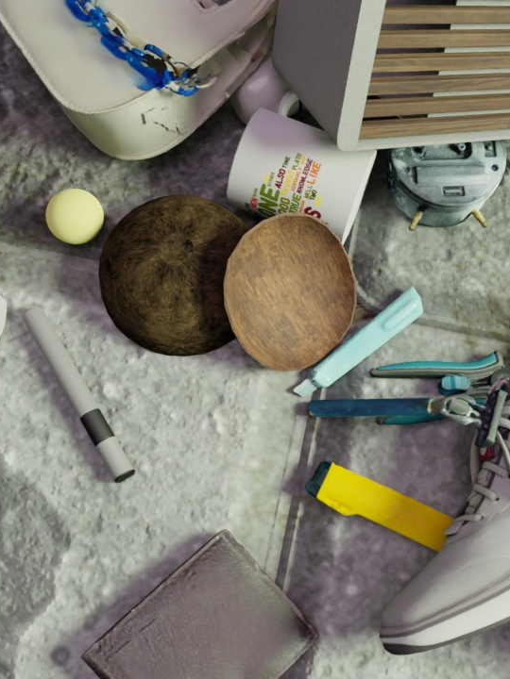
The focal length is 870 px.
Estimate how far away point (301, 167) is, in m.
0.601
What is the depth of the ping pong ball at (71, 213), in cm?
62.9
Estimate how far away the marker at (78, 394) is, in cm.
60.6
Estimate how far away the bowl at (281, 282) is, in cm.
61.6
